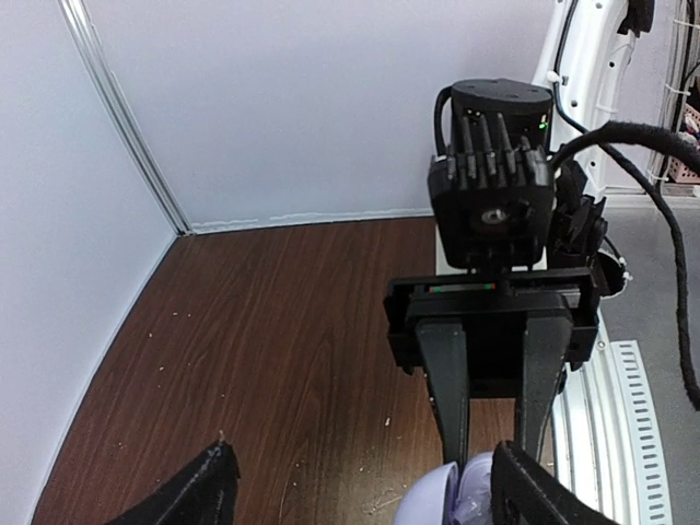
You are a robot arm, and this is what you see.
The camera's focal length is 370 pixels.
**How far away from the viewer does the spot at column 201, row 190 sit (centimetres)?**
74 cm

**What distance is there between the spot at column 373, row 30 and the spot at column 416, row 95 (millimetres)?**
124 mm

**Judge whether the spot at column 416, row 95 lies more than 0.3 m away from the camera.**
yes

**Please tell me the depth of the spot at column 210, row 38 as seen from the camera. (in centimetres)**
50 cm

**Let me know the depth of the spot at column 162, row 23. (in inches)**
19 in

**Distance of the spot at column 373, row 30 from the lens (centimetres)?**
46 cm

